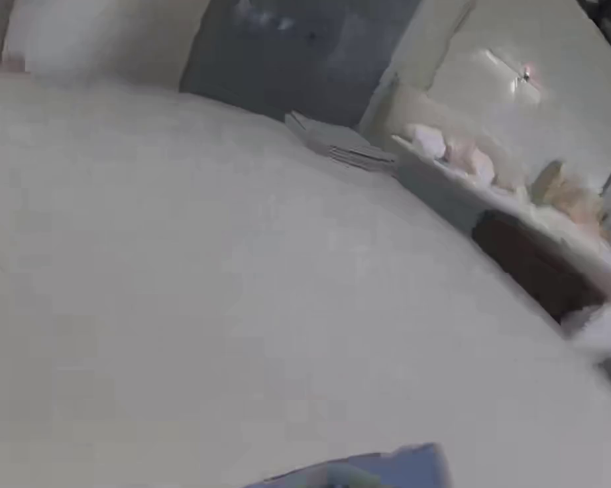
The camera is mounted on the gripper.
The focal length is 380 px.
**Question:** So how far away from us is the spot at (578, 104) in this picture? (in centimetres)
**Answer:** 345 centimetres.

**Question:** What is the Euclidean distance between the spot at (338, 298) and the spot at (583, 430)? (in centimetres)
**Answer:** 35 centimetres.

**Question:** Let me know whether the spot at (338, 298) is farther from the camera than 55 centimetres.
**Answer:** No.

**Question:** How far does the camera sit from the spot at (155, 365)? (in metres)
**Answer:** 0.24 metres.

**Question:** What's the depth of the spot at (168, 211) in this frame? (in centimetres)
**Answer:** 45 centimetres.

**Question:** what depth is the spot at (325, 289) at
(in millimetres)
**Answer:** 414 millimetres.

